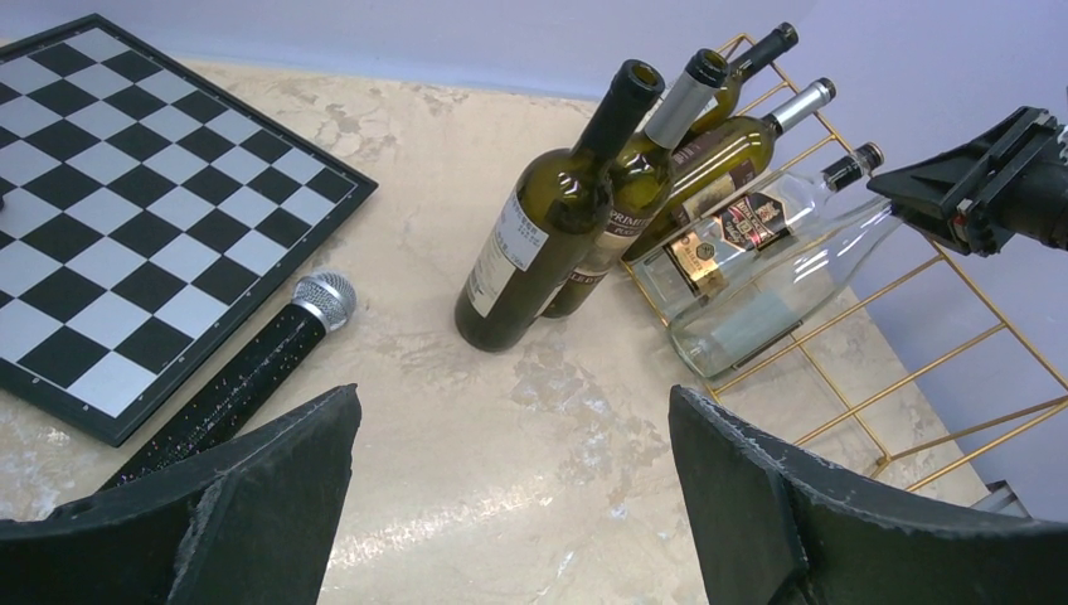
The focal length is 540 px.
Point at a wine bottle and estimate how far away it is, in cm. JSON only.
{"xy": [558, 207], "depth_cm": 37.3}
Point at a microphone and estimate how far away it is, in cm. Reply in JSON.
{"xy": [224, 403], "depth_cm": 37.2}
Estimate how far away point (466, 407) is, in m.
0.481
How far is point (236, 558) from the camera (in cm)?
7.9
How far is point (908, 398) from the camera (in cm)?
74.8
